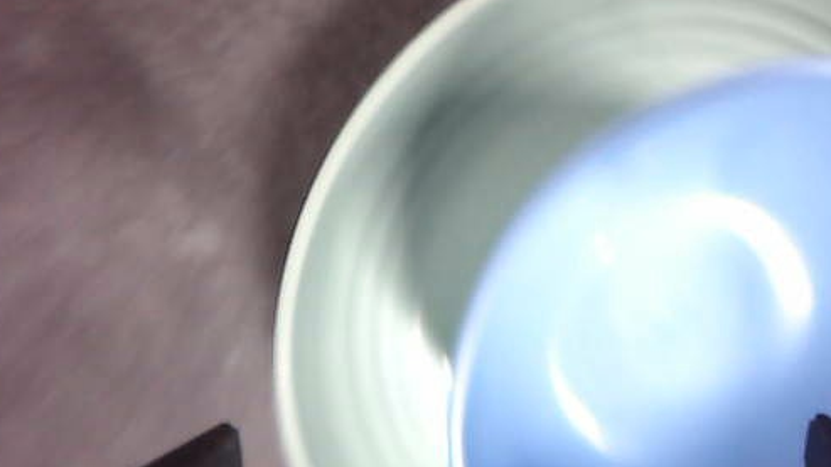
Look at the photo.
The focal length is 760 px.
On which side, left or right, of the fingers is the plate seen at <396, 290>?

left

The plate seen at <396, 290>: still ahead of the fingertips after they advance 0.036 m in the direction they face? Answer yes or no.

yes

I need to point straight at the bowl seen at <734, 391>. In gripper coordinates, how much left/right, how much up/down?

0.056 m right and 0.037 m down

